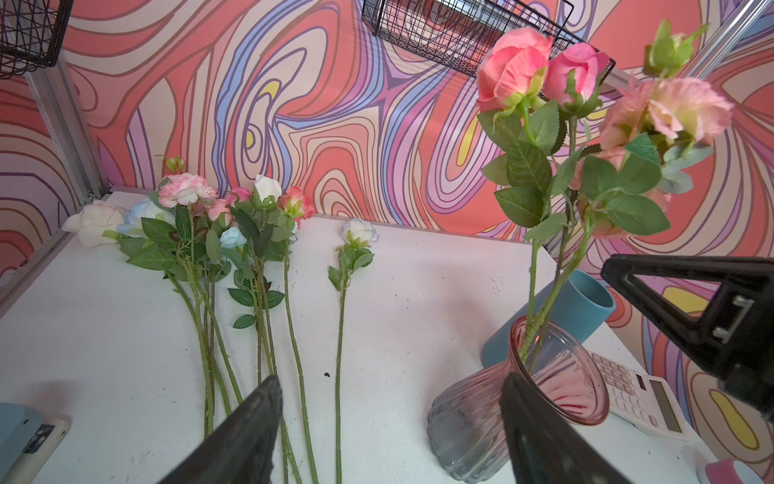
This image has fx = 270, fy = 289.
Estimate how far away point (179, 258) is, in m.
0.40
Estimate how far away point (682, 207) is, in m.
0.64
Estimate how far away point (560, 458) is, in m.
0.06
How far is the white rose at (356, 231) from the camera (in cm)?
58.3
